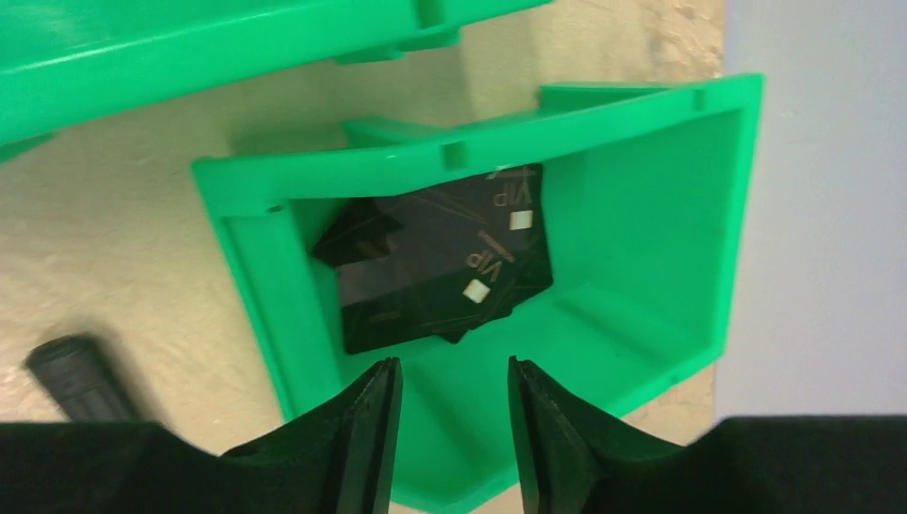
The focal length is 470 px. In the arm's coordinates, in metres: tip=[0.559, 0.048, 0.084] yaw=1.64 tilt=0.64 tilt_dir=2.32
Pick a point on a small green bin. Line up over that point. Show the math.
Small green bin: pixel (641, 149)
Going straight down, the gripper lands at: (378, 302)
Offset right in the picture ≈ 0.107 m
Offset up in the picture ≈ 0.062 m
Picture right, in the arm's axes = (cos(yaw), sin(yaw)) = (cos(1.64), sin(1.64)) = (-0.069, 0.998)
Picture up, in the arm's axes = (-sin(yaw), cos(yaw)) = (-0.998, -0.069)
Move = offset right × picture right + offset up × picture up = 0.107 × (-0.069, 0.998) + 0.062 × (-0.998, -0.069) = (-0.069, 0.103) m
Target = tip + move = (0.559, 0.048) + (-0.069, 0.103) = (0.490, 0.151) m
Length of the move = √((-0.069)² + 0.103²) = 0.124 m
Already lined up (within 0.02 m)? 0.124 ≥ 0.02, so no
